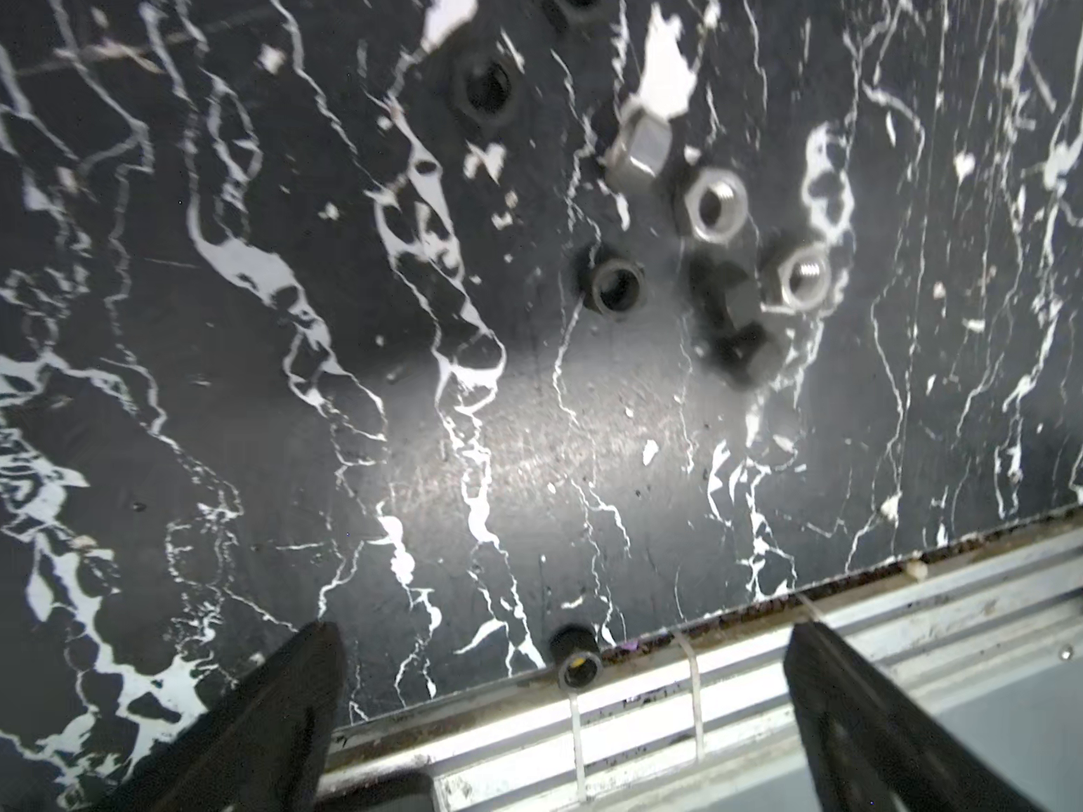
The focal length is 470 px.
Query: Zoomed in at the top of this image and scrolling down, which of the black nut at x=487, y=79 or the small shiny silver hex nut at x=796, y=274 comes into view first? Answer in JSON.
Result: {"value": "the black nut"}
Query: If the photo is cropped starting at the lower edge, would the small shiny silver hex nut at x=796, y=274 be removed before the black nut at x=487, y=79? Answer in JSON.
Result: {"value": "yes"}
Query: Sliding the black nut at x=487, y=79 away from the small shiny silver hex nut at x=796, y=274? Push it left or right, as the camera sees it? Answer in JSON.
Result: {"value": "left"}
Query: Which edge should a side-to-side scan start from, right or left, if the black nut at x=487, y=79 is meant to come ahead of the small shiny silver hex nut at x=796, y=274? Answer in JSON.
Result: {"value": "left"}
